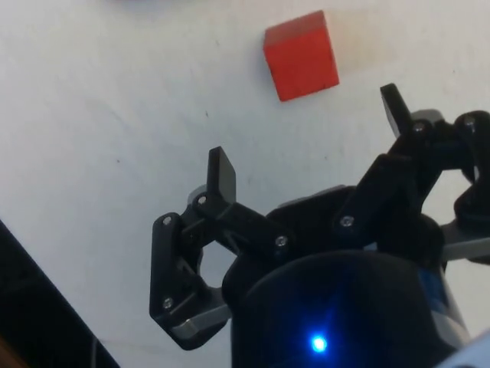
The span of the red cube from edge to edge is two inches.
